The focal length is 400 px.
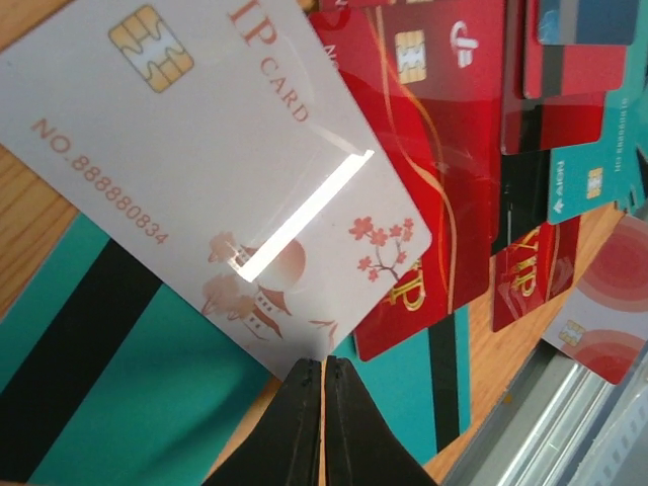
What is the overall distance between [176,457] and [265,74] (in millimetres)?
83

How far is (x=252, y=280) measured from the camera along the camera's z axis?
8.4 cm

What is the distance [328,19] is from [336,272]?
2.12 inches

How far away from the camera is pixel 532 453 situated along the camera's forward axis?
18.7cm

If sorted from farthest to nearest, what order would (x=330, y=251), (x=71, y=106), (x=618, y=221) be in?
(x=618, y=221) > (x=330, y=251) > (x=71, y=106)

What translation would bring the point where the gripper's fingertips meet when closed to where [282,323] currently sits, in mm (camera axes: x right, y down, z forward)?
(-9, -15, -5)

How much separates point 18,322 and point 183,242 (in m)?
0.03

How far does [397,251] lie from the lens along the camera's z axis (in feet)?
0.33

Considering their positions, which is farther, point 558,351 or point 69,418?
point 558,351

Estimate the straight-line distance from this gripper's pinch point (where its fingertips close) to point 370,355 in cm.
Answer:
1.9

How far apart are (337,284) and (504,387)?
10.8 cm

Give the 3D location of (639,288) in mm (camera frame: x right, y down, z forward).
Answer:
(158, 24, 195)

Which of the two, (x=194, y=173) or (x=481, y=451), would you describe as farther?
(x=481, y=451)

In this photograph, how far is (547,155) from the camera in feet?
0.43

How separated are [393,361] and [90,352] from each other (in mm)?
79

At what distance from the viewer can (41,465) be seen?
0.236 feet

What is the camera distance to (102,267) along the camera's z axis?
69mm

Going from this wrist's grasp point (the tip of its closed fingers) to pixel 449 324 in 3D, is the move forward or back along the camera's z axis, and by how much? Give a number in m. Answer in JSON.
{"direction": "forward", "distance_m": 0.032}

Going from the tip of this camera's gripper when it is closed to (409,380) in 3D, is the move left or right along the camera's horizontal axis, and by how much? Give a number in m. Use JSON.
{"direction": "right", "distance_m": 0.027}

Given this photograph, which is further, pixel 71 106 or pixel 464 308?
pixel 464 308

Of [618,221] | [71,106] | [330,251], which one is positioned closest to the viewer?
[71,106]

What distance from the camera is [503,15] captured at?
104 mm

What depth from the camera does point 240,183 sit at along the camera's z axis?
7.7 cm

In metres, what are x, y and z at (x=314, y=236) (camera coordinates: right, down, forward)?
(-0.001, -0.001, 0.088)

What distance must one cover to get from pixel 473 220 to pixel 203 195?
0.08m

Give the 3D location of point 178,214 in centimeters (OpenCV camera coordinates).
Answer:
(-2.6, -0.5, 7.3)

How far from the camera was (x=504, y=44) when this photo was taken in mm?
106
